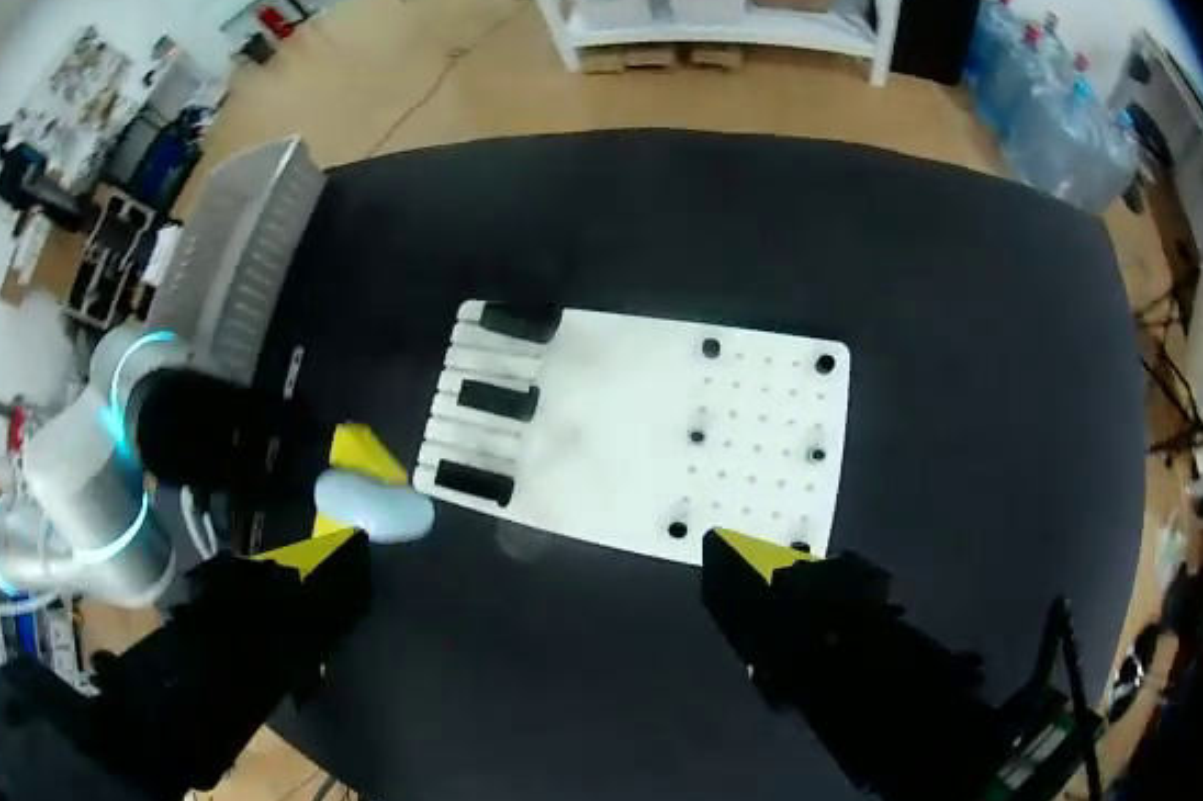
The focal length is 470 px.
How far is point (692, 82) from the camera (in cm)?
128.9
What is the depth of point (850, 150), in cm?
30.8
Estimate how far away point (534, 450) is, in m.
0.319
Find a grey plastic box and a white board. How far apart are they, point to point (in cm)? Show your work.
Grey plastic box: at (242, 246), depth ≈ 41.0 cm
White board: at (602, 433), depth ≈ 30.8 cm
Offset across the image ≈ 41.1 cm
Depth offset = 41.0 − 30.8 = 10.2 cm
Total distance = √(offset across the image² + depth offset²) = √(41.1² + 10.2²) = 42.3 cm
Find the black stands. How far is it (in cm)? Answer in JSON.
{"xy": [501, 400], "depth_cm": 31.5}
